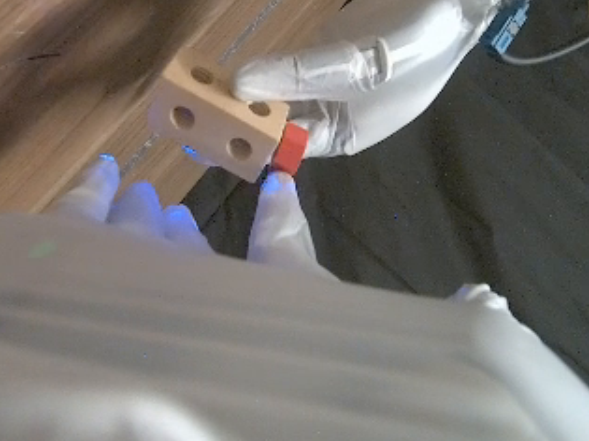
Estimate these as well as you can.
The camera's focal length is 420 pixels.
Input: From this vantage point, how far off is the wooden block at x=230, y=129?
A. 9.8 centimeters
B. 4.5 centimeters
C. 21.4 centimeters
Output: C.
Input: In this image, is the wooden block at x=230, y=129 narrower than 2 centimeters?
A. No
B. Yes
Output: A.
